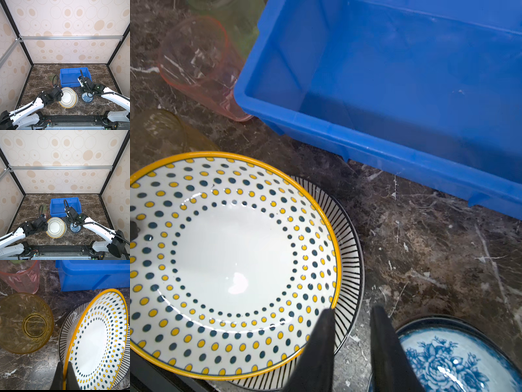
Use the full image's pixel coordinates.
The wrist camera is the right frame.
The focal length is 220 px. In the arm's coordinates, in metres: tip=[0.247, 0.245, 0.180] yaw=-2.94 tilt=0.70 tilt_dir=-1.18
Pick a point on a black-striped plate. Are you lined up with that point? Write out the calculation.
Black-striped plate: pixel (352, 244)
Where the gripper would land if it went straight down: (373, 272)
Offset right in the image ~ -0.017 m
Offset up in the image ~ 0.030 m
Image right, in the arm's axes = (cos(yaw), sin(yaw)) = (cos(-2.94), sin(-2.94)) = (-0.980, -0.200)
Image up, in the arm's axes = (-sin(yaw), cos(yaw)) = (0.200, -0.980)
Move = offset right * image right + offset up * image up = -0.017 * (-0.980, -0.200) + 0.030 * (0.200, -0.980) = (0.023, -0.026) m
Goal = tip + move = (0.247, 0.245) + (0.023, -0.026) = (0.270, 0.219) m
Distance to move = sqrt(0.023**2 + (-0.026)**2) = 0.035 m
Lined up (within 0.02 m)? 0.035 >= 0.02, so no
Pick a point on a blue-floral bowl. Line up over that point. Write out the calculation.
Blue-floral bowl: pixel (446, 362)
Where the gripper would land if it went straight down: (373, 272)
Offset right in the image ~ 0.065 m
Offset up in the image ~ -0.066 m
Image right, in the arm's axes = (cos(yaw), sin(yaw)) = (cos(-2.94), sin(-2.94)) = (-0.980, -0.200)
Image up, in the arm's axes = (-sin(yaw), cos(yaw)) = (0.200, -0.980)
Move = offset right * image right + offset up * image up = 0.065 * (-0.980, -0.200) + (-0.066) * (0.200, -0.980) = (-0.077, 0.052) m
Goal = tip + move = (0.247, 0.245) + (-0.077, 0.052) = (0.170, 0.297) m
Distance to move = sqrt((-0.077)**2 + 0.052**2) = 0.093 m
Already lined up (within 0.02 m)? 0.093 >= 0.02, so no
